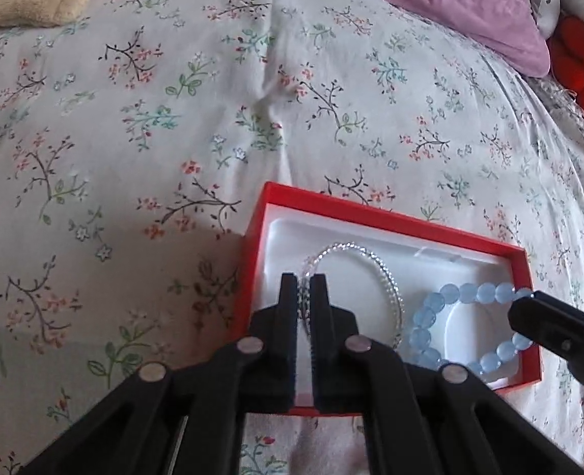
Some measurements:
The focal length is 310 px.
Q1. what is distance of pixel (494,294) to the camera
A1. 0.146 metres.

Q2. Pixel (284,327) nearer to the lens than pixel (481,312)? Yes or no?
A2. Yes.

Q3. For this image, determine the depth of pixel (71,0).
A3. 0.169 metres.

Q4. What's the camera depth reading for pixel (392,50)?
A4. 0.262 metres.

